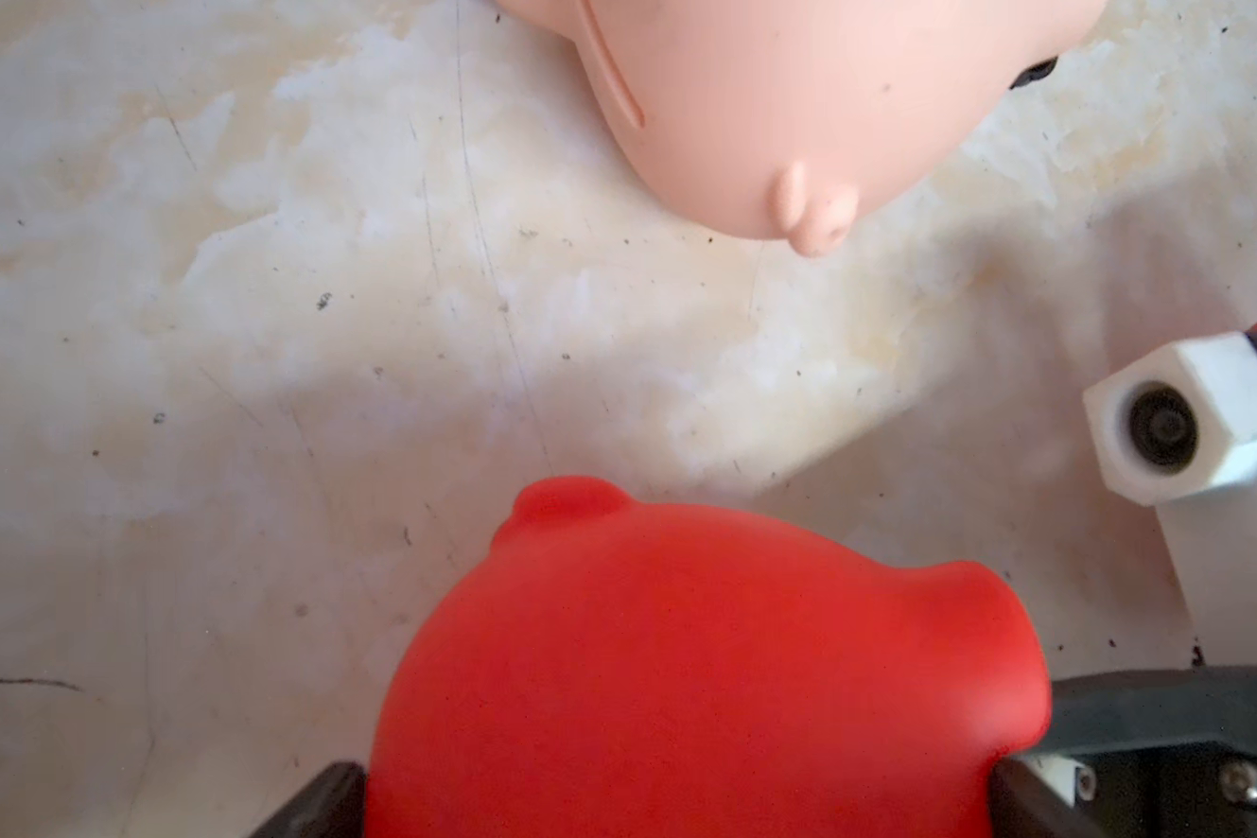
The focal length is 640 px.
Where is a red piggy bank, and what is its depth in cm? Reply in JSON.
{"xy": [702, 720], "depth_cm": 7.6}
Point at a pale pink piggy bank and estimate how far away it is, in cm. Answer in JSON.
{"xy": [803, 26], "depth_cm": 11.1}
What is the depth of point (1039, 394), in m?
0.226
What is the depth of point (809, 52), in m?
0.112
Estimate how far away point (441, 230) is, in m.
0.163
